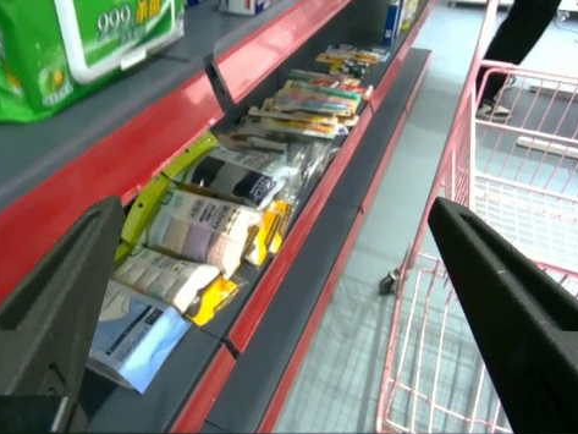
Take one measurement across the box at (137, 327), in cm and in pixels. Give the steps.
True size ≈ 12.4 cm
Opposite edges: (114, 380), (151, 299)
Size in pixels = √((151 − 114)² + (380 − 299)²) = 89 px
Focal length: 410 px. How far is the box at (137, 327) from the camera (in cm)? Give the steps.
Depth = focal length × true size ÷ size in pixels = 410 × 12.4 ÷ 89 = 57.1 cm
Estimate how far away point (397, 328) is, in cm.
115.9
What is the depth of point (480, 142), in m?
1.83
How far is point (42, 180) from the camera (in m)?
0.22
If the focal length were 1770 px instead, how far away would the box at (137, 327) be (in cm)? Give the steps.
Depth = focal length × true size ÷ size in pixels = 1770 × 12.4 ÷ 89 = 246.6 cm
